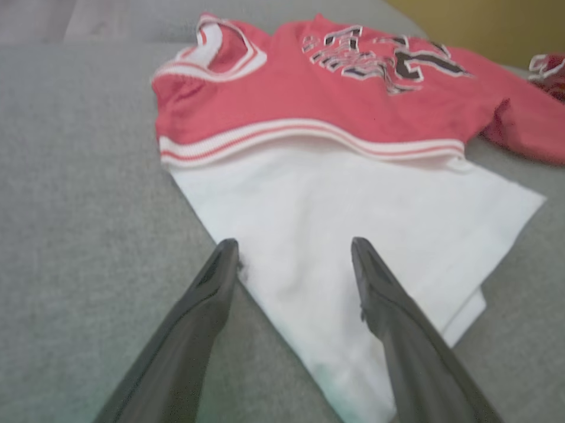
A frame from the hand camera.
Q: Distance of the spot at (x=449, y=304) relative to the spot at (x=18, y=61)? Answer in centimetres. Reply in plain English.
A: It comes to 28.4 centimeters.
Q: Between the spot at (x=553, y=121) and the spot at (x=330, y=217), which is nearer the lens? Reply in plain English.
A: It's the spot at (x=330, y=217).
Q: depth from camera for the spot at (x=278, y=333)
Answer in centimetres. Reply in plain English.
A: Looks like 9.8 centimeters.
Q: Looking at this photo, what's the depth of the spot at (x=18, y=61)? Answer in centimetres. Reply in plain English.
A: That's 19.0 centimeters.
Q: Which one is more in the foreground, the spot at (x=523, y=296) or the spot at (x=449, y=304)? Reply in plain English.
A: Looks like the spot at (x=449, y=304).
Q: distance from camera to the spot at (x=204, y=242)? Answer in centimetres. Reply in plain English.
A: Approximately 11.7 centimeters.
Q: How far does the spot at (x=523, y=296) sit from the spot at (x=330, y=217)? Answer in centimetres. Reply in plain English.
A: Close to 10.3 centimeters.
